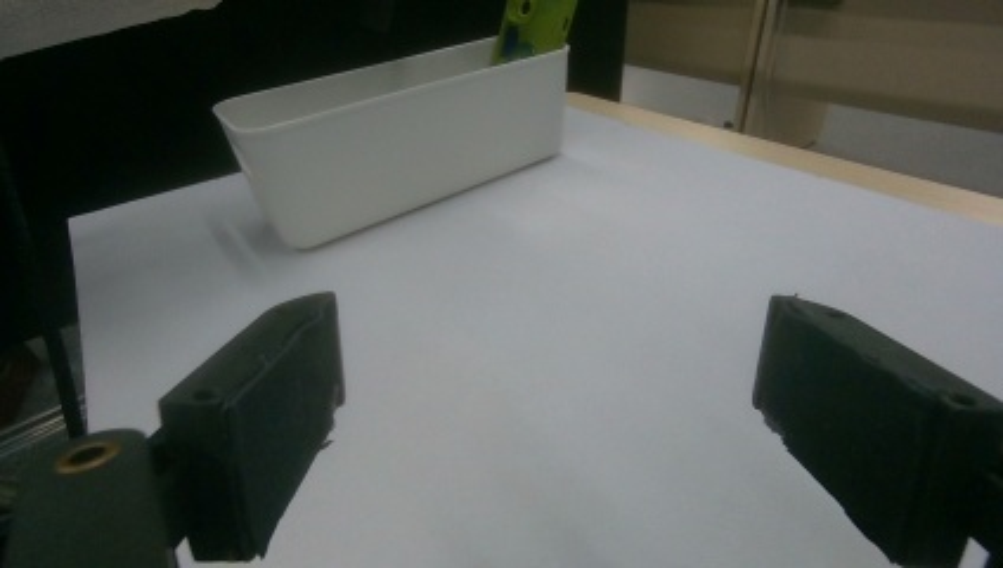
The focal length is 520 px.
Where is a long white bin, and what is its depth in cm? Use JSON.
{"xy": [360, 143], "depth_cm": 35.4}
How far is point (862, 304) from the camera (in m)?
0.285
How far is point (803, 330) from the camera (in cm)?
8.6
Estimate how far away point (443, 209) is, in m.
0.412
